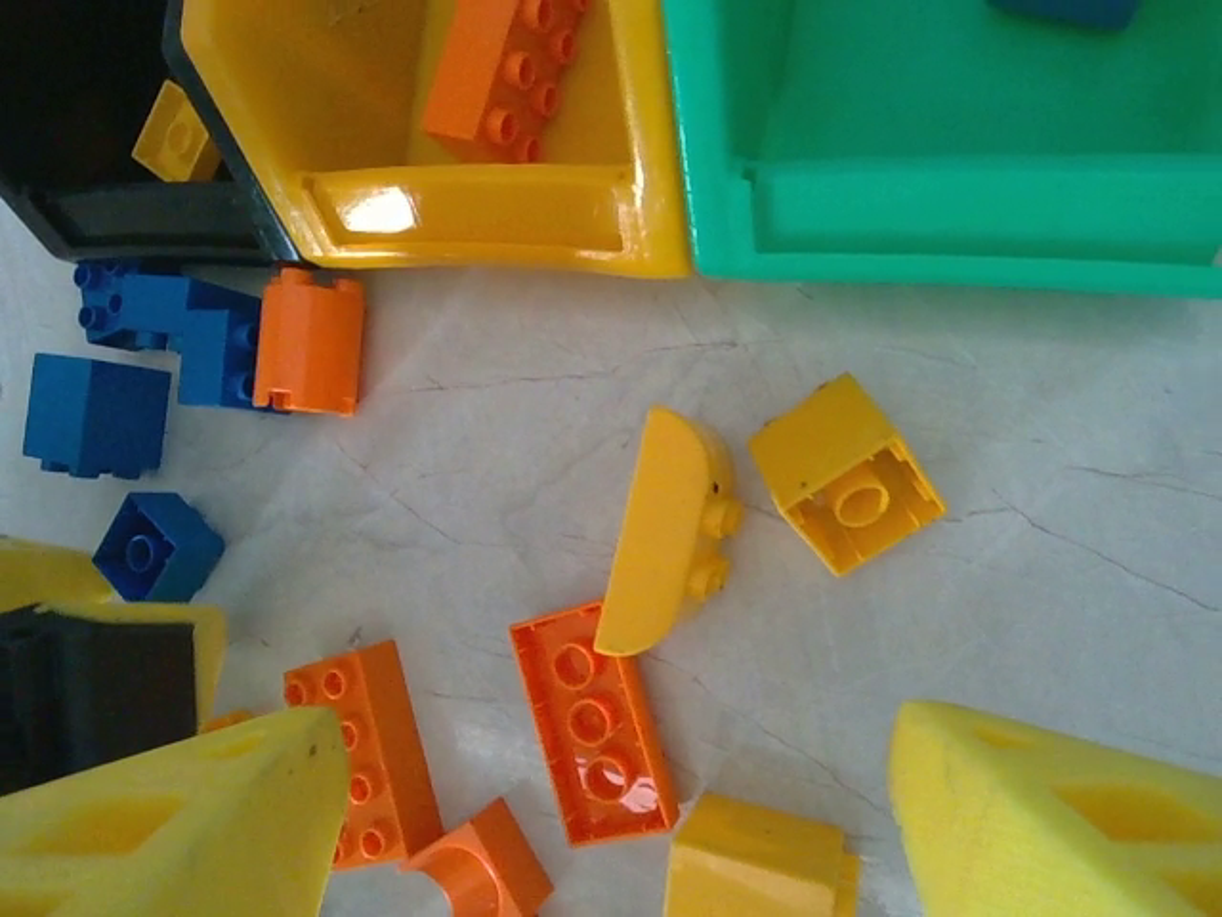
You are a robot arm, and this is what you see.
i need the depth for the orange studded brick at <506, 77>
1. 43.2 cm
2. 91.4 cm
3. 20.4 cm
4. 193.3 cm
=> 3. 20.4 cm
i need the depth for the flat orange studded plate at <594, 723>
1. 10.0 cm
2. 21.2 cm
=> 2. 21.2 cm
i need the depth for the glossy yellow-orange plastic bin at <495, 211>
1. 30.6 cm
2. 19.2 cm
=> 2. 19.2 cm
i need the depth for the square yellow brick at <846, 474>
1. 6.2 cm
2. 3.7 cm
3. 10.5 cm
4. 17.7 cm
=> 4. 17.7 cm
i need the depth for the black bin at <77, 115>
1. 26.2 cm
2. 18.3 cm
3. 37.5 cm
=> 1. 26.2 cm
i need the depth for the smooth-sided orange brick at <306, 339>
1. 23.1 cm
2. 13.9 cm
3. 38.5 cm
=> 1. 23.1 cm
